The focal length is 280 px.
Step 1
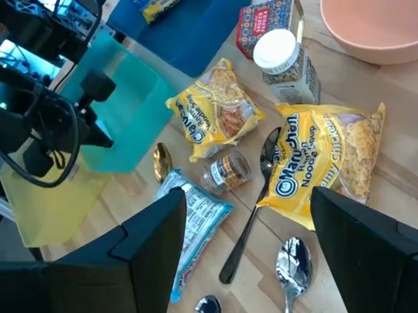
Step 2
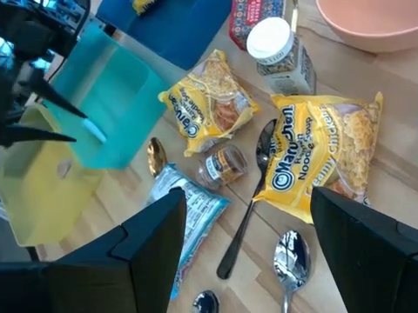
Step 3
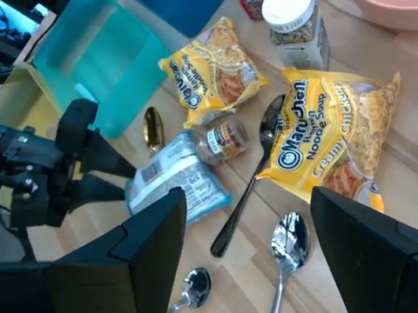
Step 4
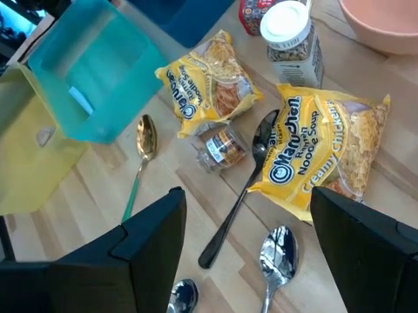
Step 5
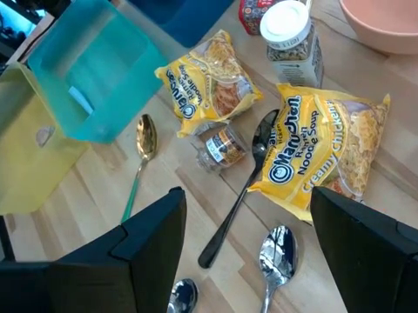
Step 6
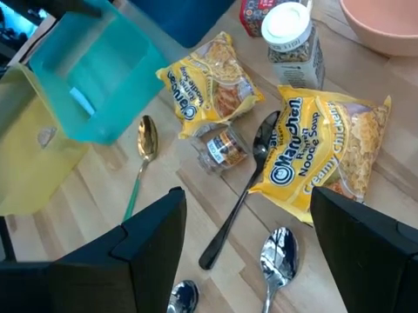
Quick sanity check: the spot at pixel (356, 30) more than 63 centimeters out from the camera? no
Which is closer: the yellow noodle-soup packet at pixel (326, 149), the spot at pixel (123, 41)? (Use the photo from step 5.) The yellow noodle-soup packet at pixel (326, 149).
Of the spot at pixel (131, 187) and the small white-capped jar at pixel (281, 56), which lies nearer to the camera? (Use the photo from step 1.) It looks like the small white-capped jar at pixel (281, 56) is nearer.
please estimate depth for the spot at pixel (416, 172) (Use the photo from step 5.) Roughly 25.7 centimeters from the viewpoint.
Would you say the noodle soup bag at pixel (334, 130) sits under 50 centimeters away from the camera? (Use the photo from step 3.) yes
